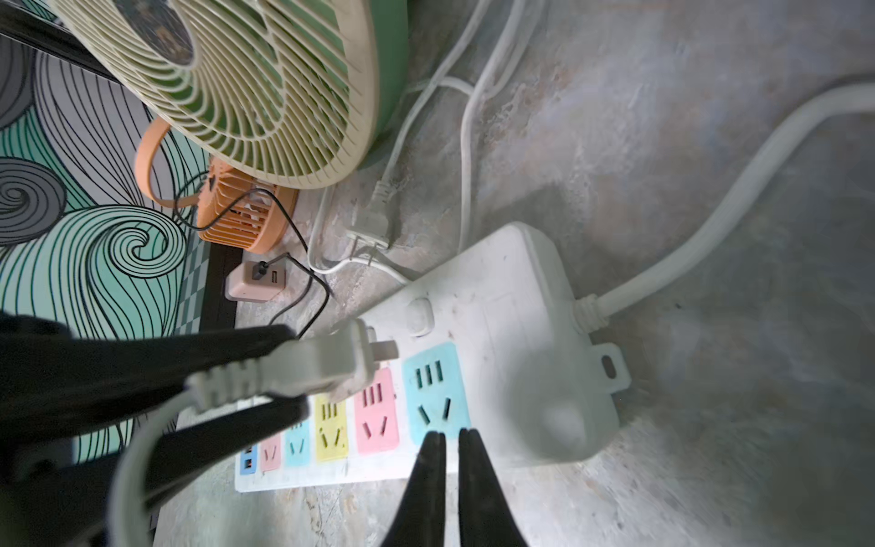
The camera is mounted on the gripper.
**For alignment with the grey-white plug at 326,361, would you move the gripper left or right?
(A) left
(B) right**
(A)

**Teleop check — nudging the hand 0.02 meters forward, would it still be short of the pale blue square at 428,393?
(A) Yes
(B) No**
(A)

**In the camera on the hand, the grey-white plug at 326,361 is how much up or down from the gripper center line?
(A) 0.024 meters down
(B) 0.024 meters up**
(B)

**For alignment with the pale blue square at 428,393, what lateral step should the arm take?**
0.008 meters left

